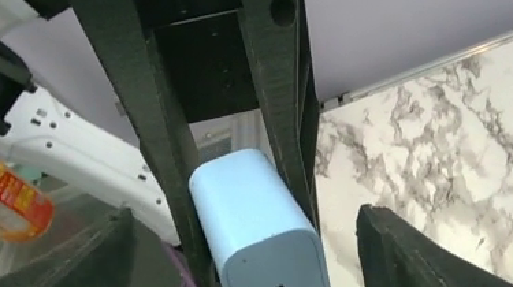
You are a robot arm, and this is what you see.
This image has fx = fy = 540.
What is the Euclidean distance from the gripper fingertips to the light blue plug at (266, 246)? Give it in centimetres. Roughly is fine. 2
